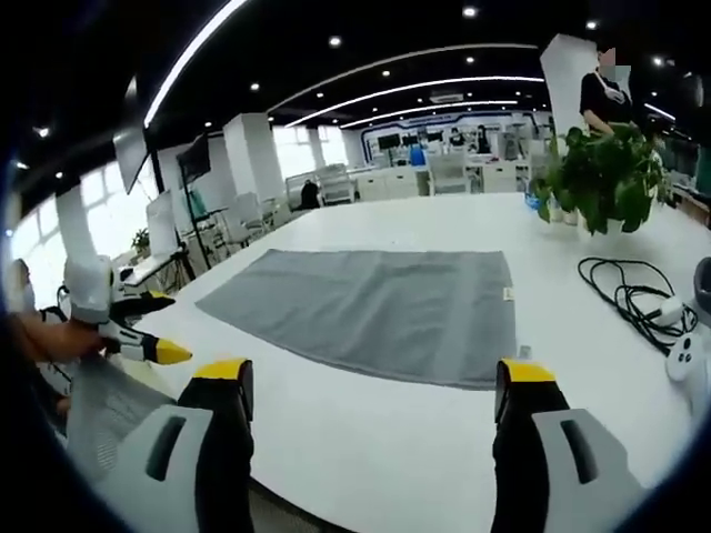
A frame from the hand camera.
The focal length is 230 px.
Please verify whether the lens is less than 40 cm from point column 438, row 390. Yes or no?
Yes
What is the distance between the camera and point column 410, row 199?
112.2 cm
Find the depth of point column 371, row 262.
55.0 cm
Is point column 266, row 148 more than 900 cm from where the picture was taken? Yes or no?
No
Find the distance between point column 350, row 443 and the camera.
18.0 cm
